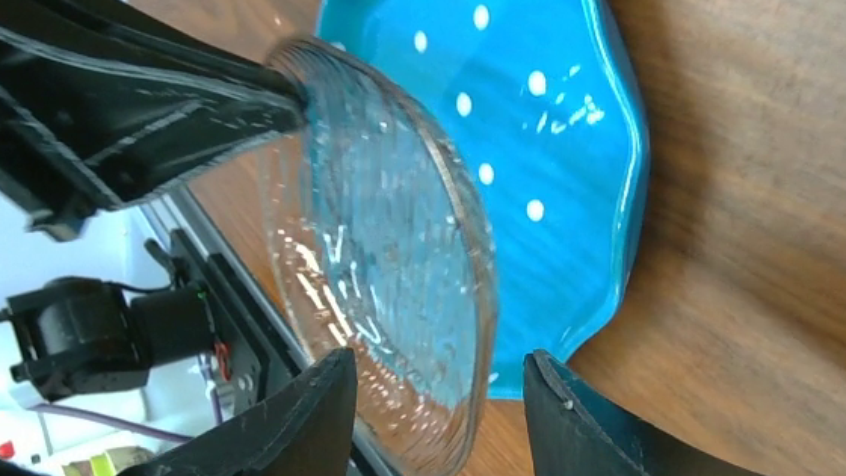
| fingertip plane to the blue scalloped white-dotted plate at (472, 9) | 14.1 cm |
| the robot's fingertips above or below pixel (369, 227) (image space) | below |
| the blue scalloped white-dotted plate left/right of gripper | right |
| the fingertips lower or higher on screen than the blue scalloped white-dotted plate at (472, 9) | lower |
